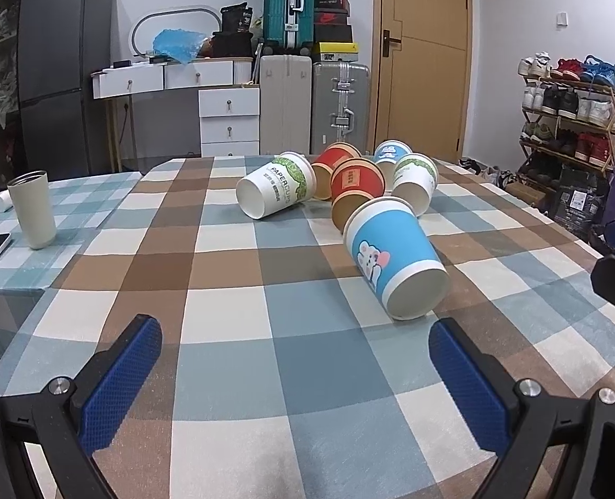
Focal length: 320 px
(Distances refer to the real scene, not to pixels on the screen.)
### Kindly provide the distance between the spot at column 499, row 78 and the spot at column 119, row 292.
around 3.12 m

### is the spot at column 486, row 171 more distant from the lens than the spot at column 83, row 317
yes

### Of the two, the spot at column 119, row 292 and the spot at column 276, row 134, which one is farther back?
the spot at column 276, row 134

